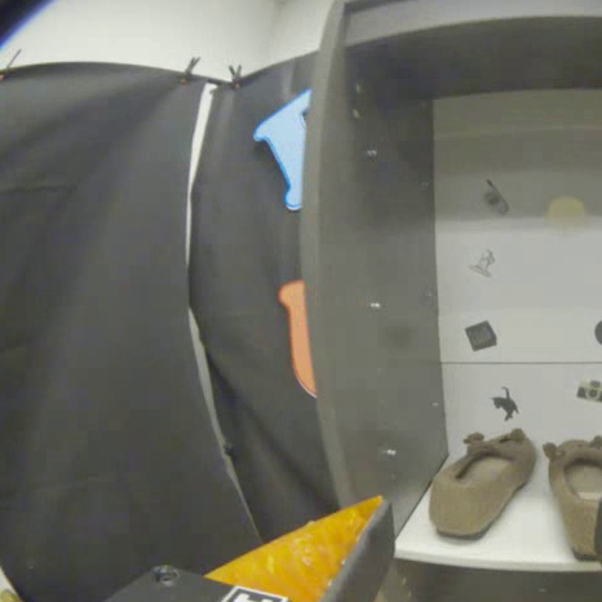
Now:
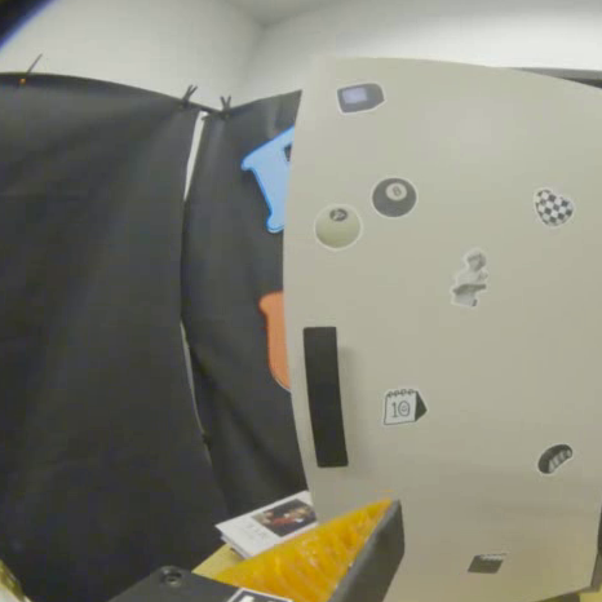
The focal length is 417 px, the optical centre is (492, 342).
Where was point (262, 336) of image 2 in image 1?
[285, 333]
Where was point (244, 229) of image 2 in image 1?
[260, 209]
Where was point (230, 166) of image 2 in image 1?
[242, 139]
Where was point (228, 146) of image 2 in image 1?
[239, 119]
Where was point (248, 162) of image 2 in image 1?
[261, 132]
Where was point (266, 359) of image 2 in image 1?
[290, 360]
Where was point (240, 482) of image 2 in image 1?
[271, 500]
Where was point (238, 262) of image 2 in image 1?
[254, 248]
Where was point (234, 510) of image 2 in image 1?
[266, 533]
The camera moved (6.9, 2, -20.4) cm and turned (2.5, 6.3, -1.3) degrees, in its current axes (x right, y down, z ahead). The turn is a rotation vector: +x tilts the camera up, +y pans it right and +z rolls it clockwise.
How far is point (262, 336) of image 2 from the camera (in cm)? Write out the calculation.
Same point in image 1: (285, 333)
Lens distortion: too large to triangulate
Depth by eye ~ 100.7 cm
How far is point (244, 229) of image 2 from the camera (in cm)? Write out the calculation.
Same point in image 1: (260, 209)
Lens distortion: too large to triangulate
Depth by eye ~ 99.6 cm
